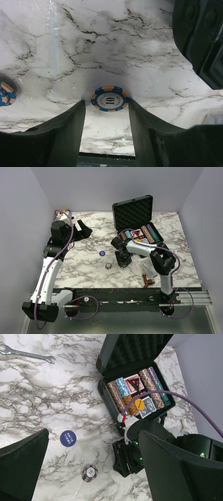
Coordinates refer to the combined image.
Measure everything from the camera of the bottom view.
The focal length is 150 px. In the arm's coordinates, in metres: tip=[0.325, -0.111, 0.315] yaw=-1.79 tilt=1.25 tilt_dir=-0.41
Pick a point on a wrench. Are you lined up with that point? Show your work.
Wrench: at (27, 354)
Going straight down, the gripper lands at: (40, 453)
Offset right in the picture: about -0.073 m
Offset up in the picture: about 0.276 m
Picture right, in the arm's axes = (cos(yaw), sin(yaw)) = (cos(-1.79), sin(-1.79)) = (-0.217, -0.976)
Picture up, in the arm's axes = (-sin(yaw), cos(yaw)) = (0.976, -0.217)
Move = offset right * picture right + offset up * picture up = -0.073 * (-0.217, -0.976) + 0.276 * (0.976, -0.217) = (0.285, 0.011) m
New position = tip + move = (0.325, -0.111) + (0.285, 0.011) = (0.610, -0.100) m
Distance to move = sqrt(0.285^2 + 0.011^2) = 0.285 m
Lined up (within 0.02 m)? 0.285 >= 0.02, so no
